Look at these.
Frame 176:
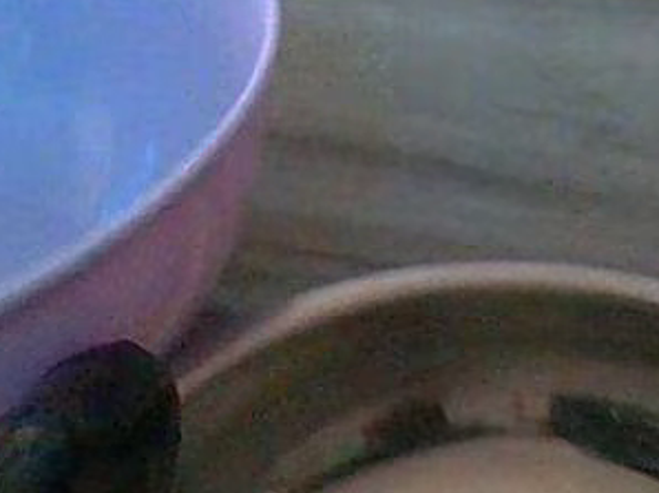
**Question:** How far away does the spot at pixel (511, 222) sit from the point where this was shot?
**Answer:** About 19.3 cm from the camera.

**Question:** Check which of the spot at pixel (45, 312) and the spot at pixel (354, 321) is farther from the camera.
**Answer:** The spot at pixel (354, 321) is the farther one.

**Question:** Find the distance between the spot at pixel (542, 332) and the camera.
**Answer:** 14.3 cm or so.

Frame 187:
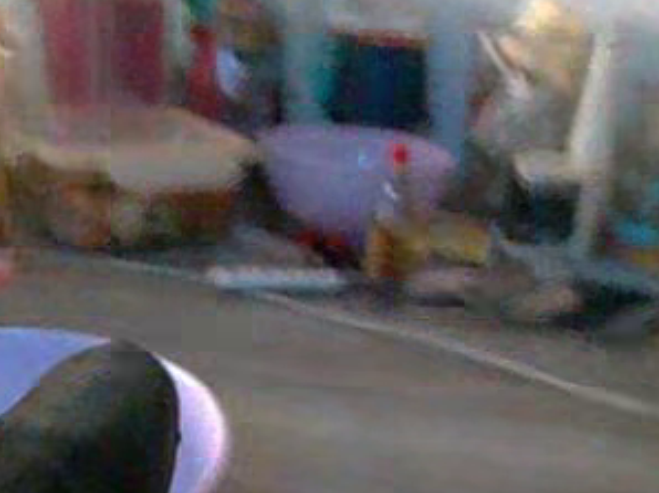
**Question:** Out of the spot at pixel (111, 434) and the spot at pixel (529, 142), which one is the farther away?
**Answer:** The more distant is the spot at pixel (529, 142).

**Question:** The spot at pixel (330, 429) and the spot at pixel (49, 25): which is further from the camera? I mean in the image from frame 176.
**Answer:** The more distant is the spot at pixel (49, 25).

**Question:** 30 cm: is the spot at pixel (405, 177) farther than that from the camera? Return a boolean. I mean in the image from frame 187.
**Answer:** True

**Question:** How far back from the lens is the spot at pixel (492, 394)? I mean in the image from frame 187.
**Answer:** The spot at pixel (492, 394) sits about 41.8 cm away.

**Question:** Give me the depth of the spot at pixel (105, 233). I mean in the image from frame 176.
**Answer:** It's 9.7 cm away.

